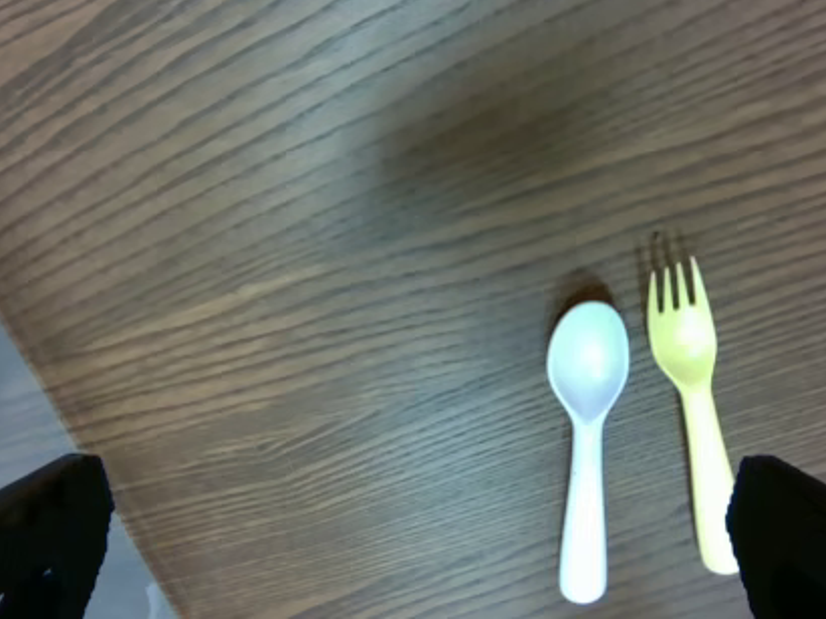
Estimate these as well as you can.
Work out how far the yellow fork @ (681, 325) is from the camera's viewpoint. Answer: 10.1 inches
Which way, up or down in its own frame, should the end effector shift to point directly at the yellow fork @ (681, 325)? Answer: down
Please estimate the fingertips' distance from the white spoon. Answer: 7.2 inches
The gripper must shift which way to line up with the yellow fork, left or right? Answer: right
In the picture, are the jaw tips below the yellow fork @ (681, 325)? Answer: yes
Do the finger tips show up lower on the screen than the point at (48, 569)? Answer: no
